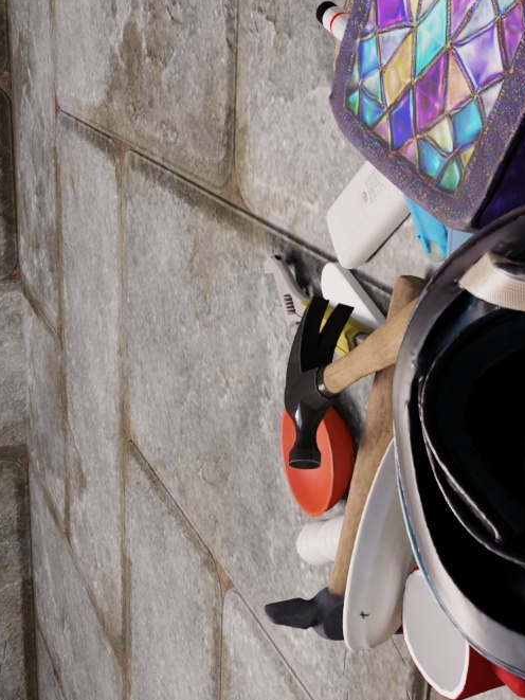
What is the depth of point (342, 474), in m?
0.790
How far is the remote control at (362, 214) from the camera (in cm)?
83.1
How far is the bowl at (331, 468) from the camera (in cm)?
95.7
